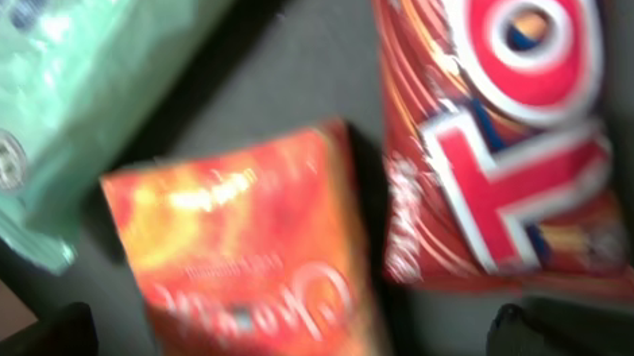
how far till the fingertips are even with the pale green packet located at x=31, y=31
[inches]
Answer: 1.3 inches
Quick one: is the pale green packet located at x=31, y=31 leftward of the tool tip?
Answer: yes
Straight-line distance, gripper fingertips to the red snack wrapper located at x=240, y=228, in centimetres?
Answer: 2.5 centimetres
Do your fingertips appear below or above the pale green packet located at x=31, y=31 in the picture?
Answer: below
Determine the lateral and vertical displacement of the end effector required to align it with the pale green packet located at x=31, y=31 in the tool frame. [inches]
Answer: left 2.3 inches, then up 2.3 inches
